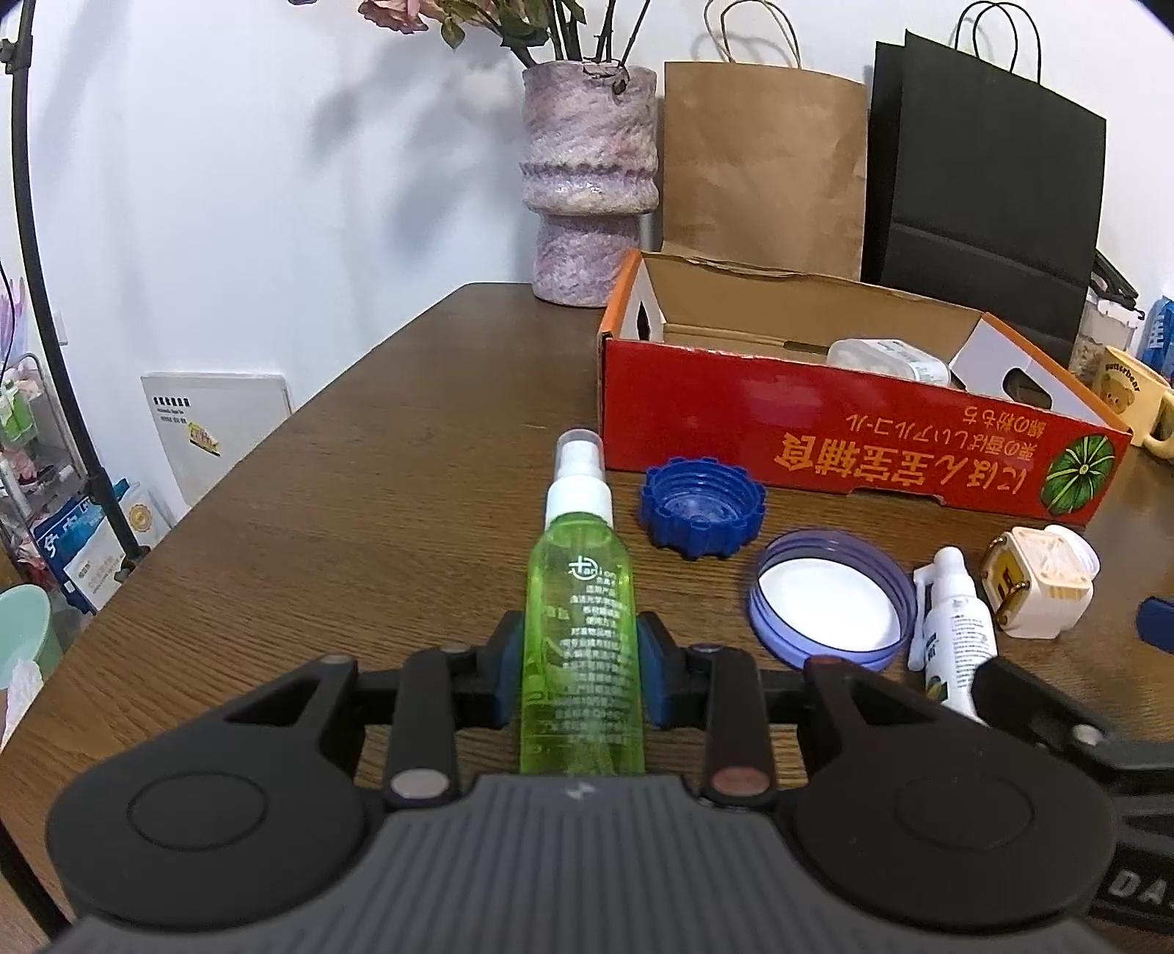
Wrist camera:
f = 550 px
When the brown desk seen at (330,514) and the green spray bottle seen at (579,646) are compared by camera distance, the farther is the brown desk.
Comparing how far the vase seen at (587,175) and the round lid seen at (829,599) are from the camera, the farther is the vase.
The picture puts the cream plug seen at (1035,587) at a depth of 16.4 centimetres.
Measured from the camera, the closer of the blue cap seen at (700,505) and the small white bottle seen at (954,635) is the small white bottle.
From the viewpoint of this photo, the red box seen at (843,434) is 24.0 centimetres away.
